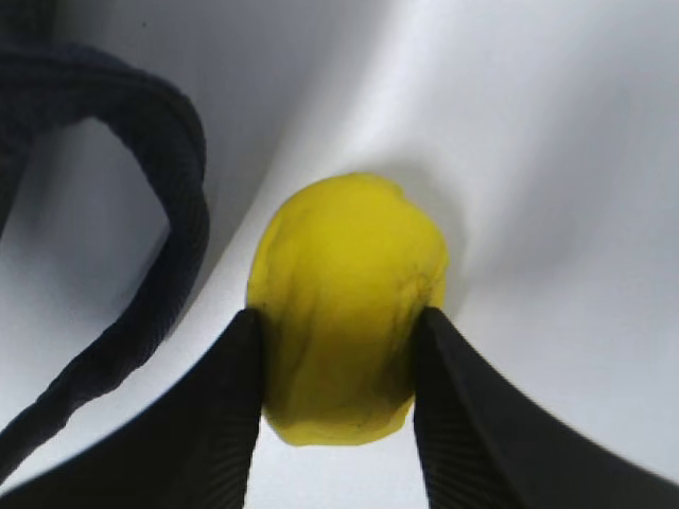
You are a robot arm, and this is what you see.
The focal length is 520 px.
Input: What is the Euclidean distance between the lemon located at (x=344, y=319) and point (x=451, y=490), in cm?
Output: 3.6 cm
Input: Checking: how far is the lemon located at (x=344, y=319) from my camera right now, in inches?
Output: 4.2 in
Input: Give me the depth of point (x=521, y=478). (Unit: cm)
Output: 6.0 cm
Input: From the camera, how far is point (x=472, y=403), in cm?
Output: 8.0 cm
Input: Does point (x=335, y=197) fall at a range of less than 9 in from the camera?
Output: yes
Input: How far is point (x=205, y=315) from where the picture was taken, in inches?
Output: 6.8 in
